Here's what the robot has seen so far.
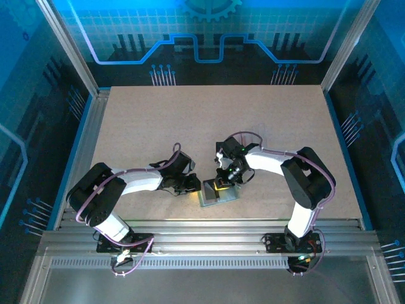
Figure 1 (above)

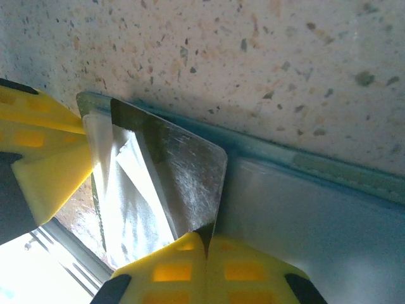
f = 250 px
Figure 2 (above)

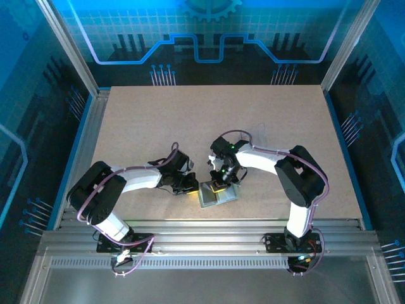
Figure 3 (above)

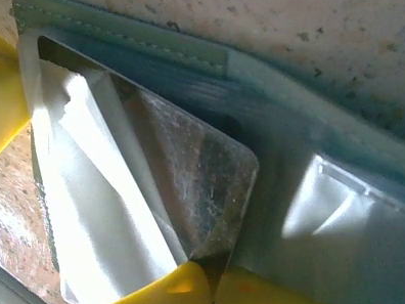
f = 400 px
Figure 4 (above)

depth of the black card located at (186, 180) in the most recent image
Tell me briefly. The depth is 8.7 centimetres.
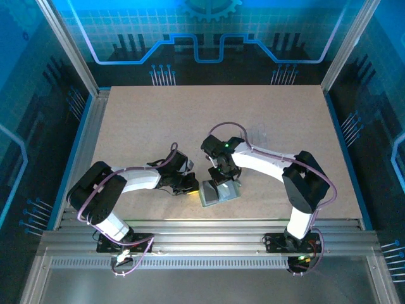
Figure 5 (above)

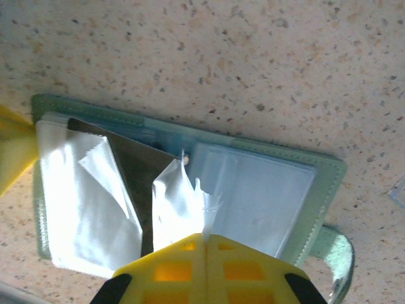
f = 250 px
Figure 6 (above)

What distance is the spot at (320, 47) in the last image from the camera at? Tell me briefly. Roughly 10.8 centimetres.
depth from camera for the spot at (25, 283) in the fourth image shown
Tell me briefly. I'd say 18.9 centimetres.
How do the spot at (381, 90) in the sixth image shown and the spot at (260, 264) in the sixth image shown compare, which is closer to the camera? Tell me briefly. Closer: the spot at (260, 264) in the sixth image shown
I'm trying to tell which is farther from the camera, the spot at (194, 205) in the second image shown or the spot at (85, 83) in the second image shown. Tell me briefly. That's the spot at (85, 83) in the second image shown.
